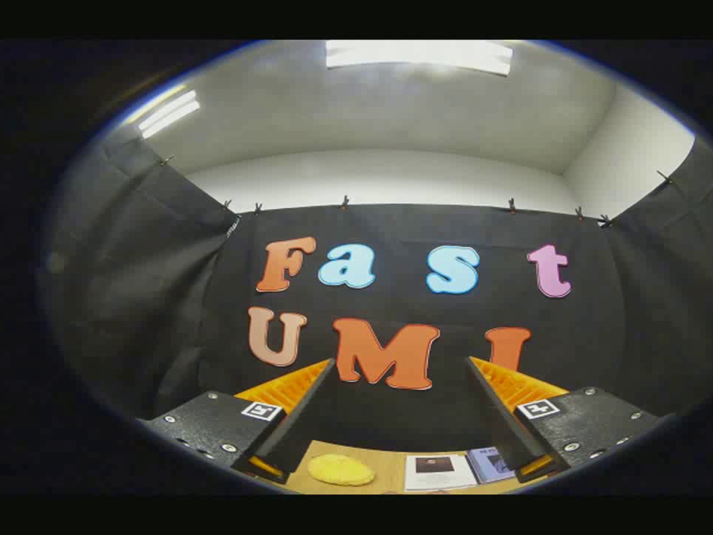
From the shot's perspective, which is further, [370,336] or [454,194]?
[454,194]

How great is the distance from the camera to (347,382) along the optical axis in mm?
725

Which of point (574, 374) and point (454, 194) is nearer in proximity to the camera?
point (574, 374)

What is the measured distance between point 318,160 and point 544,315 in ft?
7.52

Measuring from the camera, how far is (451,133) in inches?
70.57

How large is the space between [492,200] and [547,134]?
106.4cm

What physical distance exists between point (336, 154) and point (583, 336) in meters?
2.48

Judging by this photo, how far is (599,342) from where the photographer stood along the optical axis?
1.758 ft

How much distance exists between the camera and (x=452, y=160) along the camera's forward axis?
1976 mm

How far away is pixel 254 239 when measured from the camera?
1.07 metres

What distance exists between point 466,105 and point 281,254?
1947mm

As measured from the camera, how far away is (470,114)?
1526 millimetres

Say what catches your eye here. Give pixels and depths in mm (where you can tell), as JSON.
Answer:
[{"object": "white card", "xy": [439, 472]}, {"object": "pale wall", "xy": [382, 178], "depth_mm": 1956}, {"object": "bluish booklet", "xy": [489, 463]}, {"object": "bright light panel", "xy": [419, 56]}]

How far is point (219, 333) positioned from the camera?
3.014ft

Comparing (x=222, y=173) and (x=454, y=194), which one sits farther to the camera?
(x=222, y=173)

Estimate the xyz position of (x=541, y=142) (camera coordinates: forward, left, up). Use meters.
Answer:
(1.524, -1.675, 1.447)

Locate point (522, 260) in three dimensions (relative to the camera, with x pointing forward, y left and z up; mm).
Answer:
(756, -613, 37)

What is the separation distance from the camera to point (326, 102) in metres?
1.62
